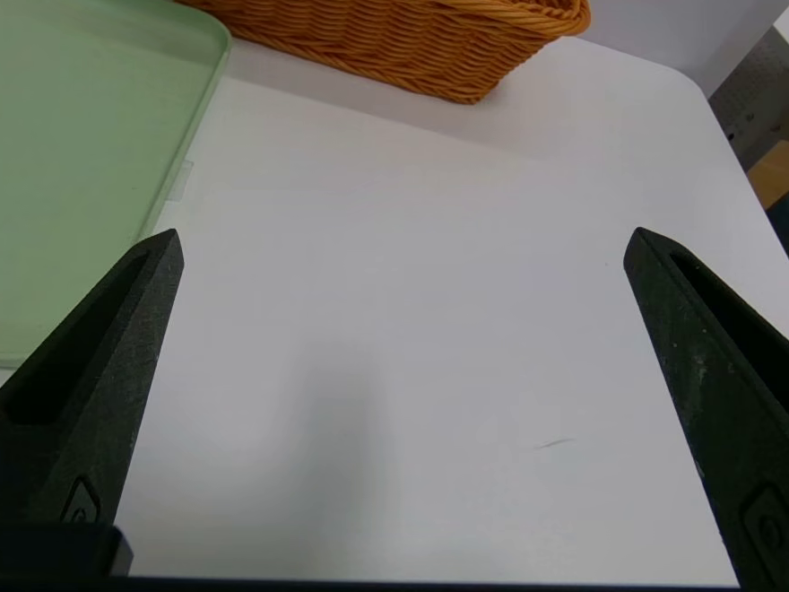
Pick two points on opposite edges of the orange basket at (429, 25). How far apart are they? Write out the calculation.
True size ≈ 22.8 cm
Edge pixels: (227, 25), (586, 25)
Apparent size = 586 − 227 = 359 px
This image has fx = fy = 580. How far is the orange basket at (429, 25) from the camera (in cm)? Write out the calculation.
Depth = focal length × true size ÷ apparent size = 580 × 22.8 ÷ 359 = 36.8 cm
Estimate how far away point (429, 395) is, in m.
0.261
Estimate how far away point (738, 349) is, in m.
0.088
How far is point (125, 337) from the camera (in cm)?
8.7
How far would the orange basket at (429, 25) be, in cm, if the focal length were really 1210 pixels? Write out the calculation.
Depth = focal length × true size ÷ apparent size = 1210 × 22.8 ÷ 359 = 76.8 cm
